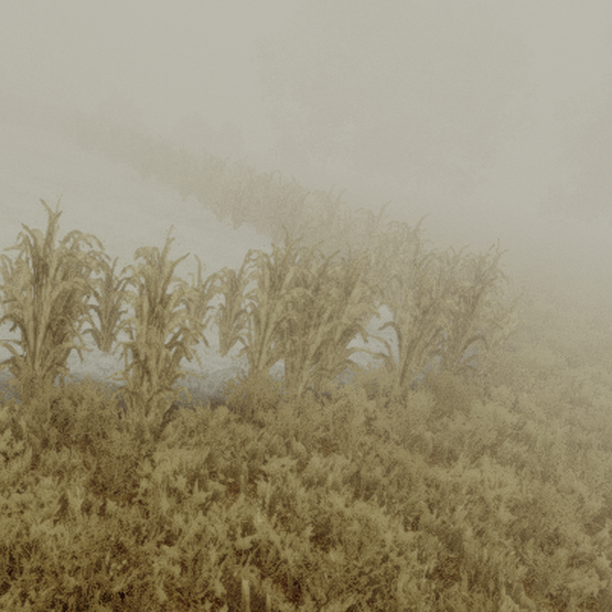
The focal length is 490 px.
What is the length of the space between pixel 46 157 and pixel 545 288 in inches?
837

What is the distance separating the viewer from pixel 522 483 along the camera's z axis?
5.35 meters

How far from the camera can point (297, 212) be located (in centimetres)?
1327

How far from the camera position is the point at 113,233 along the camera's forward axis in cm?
1259

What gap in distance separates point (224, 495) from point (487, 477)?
8.76ft

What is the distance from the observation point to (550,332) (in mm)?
10623

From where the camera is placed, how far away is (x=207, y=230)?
1502cm

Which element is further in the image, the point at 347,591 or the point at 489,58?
the point at 489,58

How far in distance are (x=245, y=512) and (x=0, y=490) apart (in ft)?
6.13

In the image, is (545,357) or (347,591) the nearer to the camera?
(347,591)

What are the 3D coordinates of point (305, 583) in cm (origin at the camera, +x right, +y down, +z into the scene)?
(-3, 203, 378)

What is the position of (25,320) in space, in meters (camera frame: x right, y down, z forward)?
(-2.75, 0.14, 4.49)

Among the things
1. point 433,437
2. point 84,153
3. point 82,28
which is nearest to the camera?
point 433,437

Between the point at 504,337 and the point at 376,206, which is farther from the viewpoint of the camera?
the point at 376,206

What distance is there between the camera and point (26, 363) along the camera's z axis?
4739mm

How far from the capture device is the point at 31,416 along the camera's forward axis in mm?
4138

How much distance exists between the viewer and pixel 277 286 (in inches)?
245

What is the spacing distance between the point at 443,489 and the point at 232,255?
30.4ft

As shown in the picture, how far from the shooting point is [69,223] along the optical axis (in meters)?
12.6

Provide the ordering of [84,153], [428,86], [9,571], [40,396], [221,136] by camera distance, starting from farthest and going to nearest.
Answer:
[221,136] → [428,86] → [84,153] → [40,396] → [9,571]
